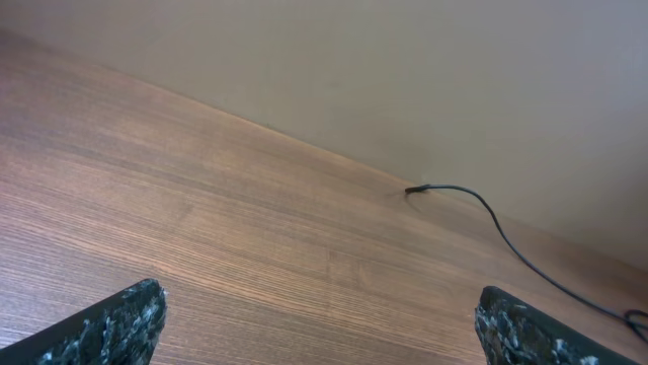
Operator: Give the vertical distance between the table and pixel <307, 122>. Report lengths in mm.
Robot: 33 mm
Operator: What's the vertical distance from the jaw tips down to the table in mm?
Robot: 171 mm
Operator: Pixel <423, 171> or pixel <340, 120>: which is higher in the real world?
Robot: pixel <340, 120>
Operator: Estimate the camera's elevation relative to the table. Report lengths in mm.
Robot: 243 mm
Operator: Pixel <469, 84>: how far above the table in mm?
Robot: 207 mm
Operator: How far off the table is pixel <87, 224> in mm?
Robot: 0 mm
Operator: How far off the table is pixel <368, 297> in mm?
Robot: 0 mm
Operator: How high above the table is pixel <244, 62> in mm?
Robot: 93 mm
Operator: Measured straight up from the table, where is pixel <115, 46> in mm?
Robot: 35 mm
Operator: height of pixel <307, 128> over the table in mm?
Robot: 24 mm
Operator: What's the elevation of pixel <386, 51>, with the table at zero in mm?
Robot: 199 mm
